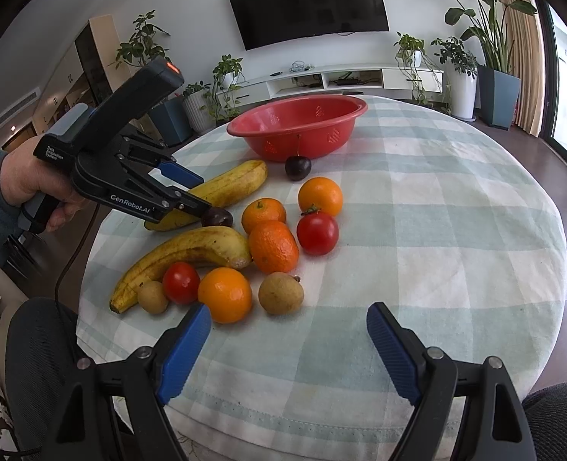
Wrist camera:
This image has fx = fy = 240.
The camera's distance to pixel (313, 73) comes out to 1619 millimetres.
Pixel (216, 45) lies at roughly 1765 millimetres from the camera.
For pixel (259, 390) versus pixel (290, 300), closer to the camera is pixel (259, 390).
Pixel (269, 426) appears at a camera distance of 90 millimetres.
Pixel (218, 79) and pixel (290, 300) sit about 2381 millimetres from each other.
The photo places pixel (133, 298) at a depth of 167 millimetres.
